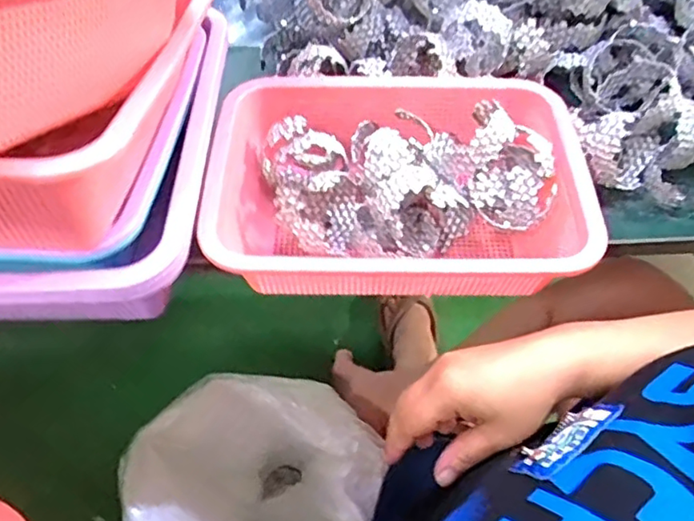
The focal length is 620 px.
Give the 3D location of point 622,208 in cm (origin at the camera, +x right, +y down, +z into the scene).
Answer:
(22.8, -4.3, 51.1)

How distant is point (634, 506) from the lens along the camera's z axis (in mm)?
227

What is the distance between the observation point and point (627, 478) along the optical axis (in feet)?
0.785

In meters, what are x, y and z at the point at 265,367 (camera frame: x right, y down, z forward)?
(-0.163, 0.214, 1.244)

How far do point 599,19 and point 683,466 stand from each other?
0.441 meters

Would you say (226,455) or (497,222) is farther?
(226,455)

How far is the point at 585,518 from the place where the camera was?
23.0 cm

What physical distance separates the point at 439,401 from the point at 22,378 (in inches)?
40.14

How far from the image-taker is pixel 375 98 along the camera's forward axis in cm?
49.7

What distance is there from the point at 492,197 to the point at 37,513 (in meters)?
1.086

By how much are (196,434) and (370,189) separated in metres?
0.472

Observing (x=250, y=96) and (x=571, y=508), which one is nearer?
(x=571, y=508)

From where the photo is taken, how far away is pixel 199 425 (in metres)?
0.793

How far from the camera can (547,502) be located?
0.248 m

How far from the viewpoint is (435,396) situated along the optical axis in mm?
396

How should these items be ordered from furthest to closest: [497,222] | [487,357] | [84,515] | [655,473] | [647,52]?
[84,515], [647,52], [497,222], [487,357], [655,473]

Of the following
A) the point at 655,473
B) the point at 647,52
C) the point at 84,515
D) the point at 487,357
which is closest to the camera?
the point at 655,473

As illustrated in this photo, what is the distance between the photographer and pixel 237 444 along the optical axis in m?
0.813

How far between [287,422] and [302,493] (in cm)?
27.9

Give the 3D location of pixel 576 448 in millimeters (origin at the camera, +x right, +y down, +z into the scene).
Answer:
(100, 82, 271)

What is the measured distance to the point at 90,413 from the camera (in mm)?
1187

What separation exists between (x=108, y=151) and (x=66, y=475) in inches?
41.28
